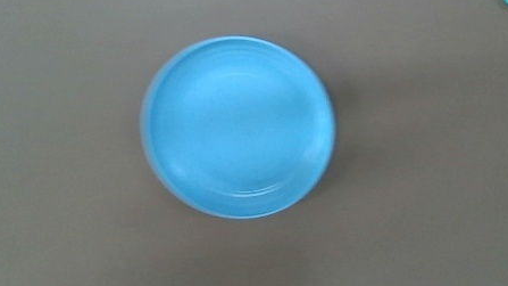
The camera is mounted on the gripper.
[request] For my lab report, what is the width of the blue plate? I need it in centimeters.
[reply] 20.1cm
